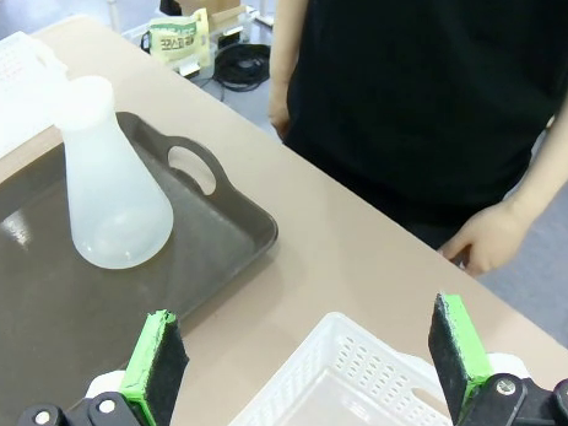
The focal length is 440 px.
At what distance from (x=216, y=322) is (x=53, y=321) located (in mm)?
156

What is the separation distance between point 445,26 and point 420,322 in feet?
0.890

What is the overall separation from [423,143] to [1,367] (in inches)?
18.96

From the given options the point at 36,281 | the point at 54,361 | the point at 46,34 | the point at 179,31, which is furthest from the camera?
the point at 179,31

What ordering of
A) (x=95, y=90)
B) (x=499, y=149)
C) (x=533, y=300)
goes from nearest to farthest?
(x=95, y=90)
(x=499, y=149)
(x=533, y=300)

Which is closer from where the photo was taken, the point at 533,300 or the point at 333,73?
the point at 333,73

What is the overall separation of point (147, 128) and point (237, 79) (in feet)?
5.445

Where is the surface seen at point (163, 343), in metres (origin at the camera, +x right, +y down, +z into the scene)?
(-0.034, 0.036, 0.117)

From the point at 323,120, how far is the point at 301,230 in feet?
0.526

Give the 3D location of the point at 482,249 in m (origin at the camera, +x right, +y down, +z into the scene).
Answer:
(0.236, 0.044, 0.493)

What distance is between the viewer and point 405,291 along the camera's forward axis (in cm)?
40.2

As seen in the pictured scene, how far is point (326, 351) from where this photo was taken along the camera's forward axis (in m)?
0.327

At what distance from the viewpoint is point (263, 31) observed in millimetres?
2499

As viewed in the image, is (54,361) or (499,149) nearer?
(54,361)

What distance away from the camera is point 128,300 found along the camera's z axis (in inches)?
15.25

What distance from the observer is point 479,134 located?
16.77 inches

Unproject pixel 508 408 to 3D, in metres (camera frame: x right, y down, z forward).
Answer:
(0.046, 0.040, 0.078)

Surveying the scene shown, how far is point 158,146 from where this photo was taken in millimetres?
500

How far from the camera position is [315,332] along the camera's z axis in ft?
0.984

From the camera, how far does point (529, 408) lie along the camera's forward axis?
0.266 feet

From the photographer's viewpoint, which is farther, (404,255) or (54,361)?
(404,255)

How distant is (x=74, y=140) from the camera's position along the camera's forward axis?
0.304 metres

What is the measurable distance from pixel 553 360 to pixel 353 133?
331 mm
